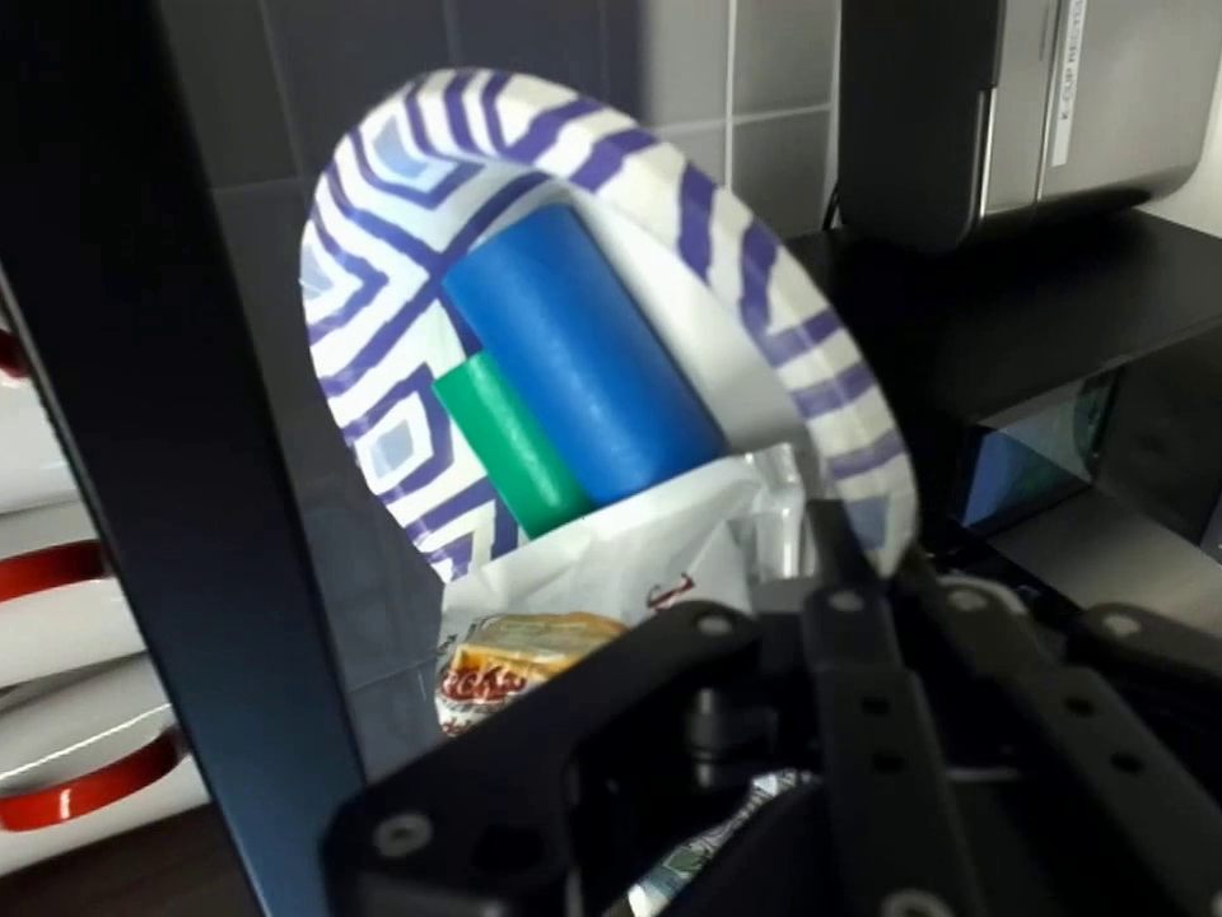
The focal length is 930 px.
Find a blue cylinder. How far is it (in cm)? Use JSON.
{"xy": [581, 350], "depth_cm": 18.6}
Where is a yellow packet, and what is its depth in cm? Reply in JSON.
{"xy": [532, 651], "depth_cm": 18.7}
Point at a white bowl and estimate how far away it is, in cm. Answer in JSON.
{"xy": [780, 306], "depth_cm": 13.1}
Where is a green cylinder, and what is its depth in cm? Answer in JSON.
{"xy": [509, 447], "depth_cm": 21.4}
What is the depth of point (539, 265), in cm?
18.5
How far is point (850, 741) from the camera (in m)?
0.09
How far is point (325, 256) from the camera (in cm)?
20.0
